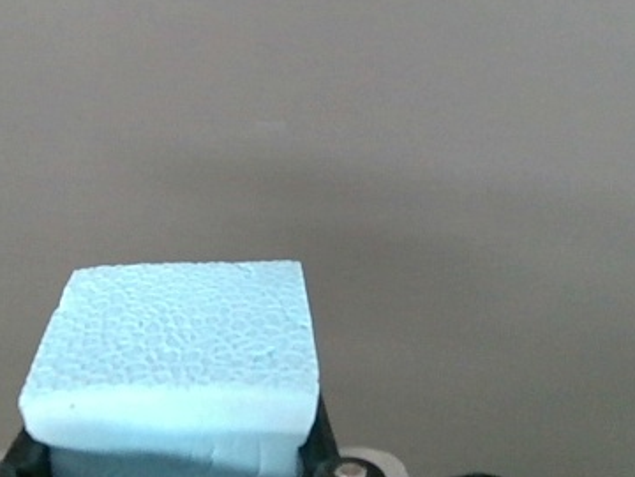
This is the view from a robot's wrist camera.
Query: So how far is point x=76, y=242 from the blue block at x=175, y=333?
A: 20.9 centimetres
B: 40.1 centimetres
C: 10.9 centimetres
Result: B
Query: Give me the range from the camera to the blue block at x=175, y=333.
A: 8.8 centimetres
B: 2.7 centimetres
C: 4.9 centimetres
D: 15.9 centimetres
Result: D
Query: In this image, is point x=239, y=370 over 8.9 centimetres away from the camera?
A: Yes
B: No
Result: A
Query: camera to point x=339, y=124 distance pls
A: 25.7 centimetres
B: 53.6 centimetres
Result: B
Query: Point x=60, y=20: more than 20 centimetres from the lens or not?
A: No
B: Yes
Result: B
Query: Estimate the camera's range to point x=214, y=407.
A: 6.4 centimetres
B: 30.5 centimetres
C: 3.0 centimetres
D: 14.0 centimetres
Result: D
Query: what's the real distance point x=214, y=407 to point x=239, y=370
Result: 1.0 centimetres
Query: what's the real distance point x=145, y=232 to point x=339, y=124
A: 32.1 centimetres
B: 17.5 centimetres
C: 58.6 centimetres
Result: B
